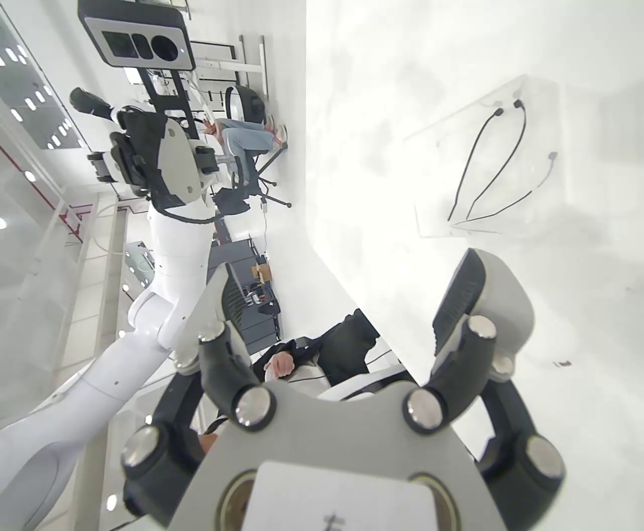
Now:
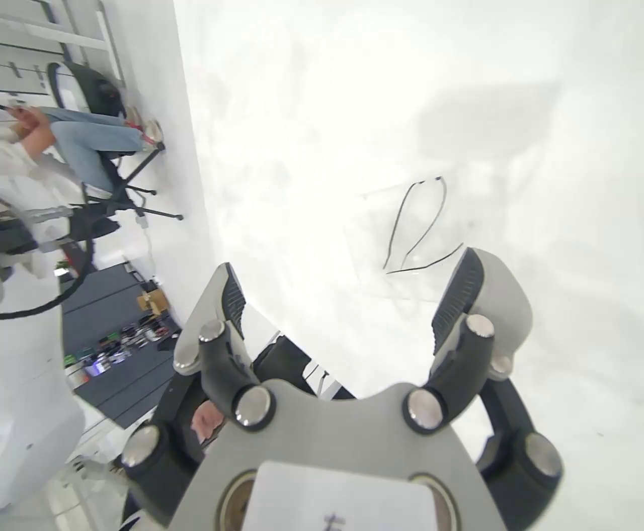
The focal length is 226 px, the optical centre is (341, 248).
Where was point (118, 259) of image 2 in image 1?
[245, 236]
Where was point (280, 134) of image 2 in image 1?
[369, 96]
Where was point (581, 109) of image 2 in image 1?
out of view
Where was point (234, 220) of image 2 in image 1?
[324, 184]
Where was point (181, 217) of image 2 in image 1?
[290, 205]
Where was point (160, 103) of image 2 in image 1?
[289, 110]
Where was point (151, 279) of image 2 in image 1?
[262, 254]
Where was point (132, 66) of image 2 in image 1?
[275, 82]
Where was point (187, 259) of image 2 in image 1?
[288, 241]
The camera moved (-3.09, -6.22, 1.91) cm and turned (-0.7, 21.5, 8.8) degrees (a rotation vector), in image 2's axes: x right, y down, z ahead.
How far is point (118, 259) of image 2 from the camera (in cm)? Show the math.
In image 1: (245, 236)
Lens distortion: small
Corrected for the turn = (245, 236) rotated by (0.7, -21.5, -8.8) degrees = (118, 256)
Parallax in y = 256 − 259 = -3 px, too small to triangulate
Depth ≈ 388.9 cm
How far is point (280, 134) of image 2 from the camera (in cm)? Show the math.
In image 1: (369, 96)
Lens distortion: small
Corrected for the turn = (369, 96) rotated by (0.7, -21.5, -8.8) degrees = (257, 89)
Parallax in y = 89 − 134 = -45 px
Pixels from centre = 89 − 248 = -159 px
Depth = (focal length × move down − pixels from centre × move ahead) / parallax = (226 × (-6.22) − (-159) × 1.91) / (-45) = (-1405.72 − (-303.69)) / (-45) = -1102.03 / (-45) = 24.5 cm
